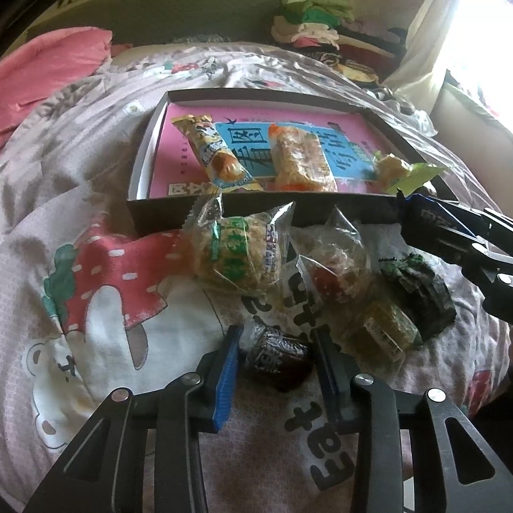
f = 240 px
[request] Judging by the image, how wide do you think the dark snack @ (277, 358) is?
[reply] 3.6 centimetres
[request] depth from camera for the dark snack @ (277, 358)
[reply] 10.2 centimetres
